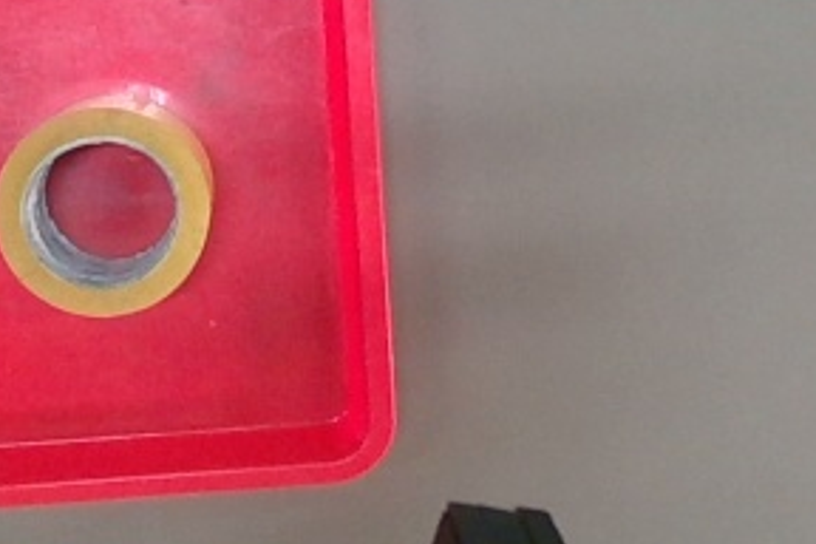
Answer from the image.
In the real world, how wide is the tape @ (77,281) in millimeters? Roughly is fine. 117 millimeters.
